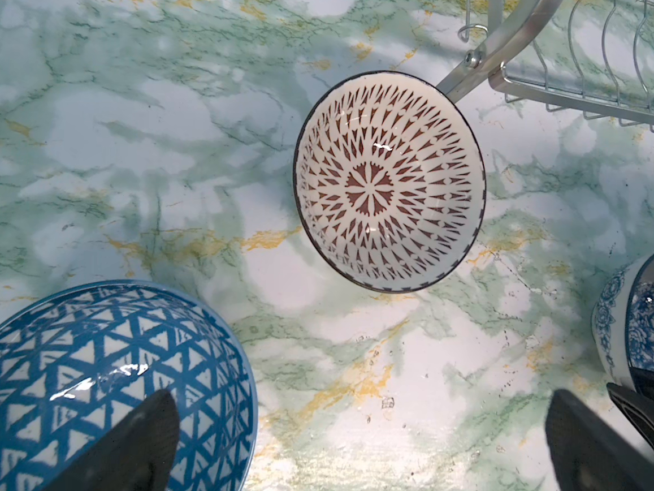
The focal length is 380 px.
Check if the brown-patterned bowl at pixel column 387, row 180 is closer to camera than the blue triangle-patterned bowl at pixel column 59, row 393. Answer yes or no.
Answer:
No.
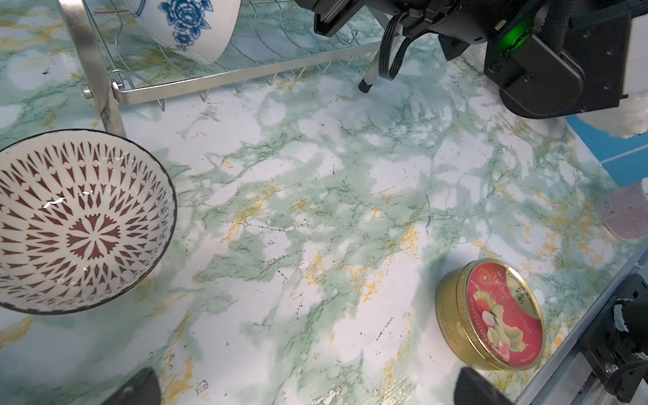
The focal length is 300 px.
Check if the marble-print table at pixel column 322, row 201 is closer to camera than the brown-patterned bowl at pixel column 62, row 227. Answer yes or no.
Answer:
No.
